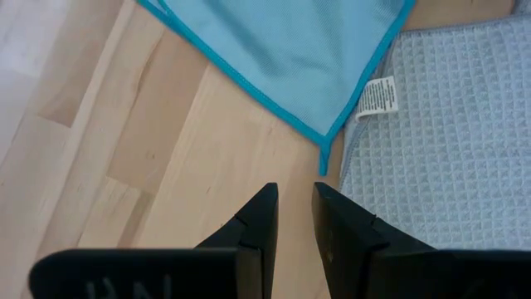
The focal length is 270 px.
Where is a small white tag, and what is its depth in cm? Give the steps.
Location: (377, 103)
Opposite edges: (358, 101), (396, 94)
Span in the image = sqrt((396 - 358)**2 + (101 - 94)**2) = 39 px
Real span ~ 2.7 cm
Depth = focal length * real span / span in the image = 270 * 2.7 / 39 = 18.7 cm
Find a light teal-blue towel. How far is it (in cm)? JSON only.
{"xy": [299, 49], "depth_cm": 20.6}
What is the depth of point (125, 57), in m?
0.221
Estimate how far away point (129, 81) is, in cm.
21.8
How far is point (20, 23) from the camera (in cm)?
23.4
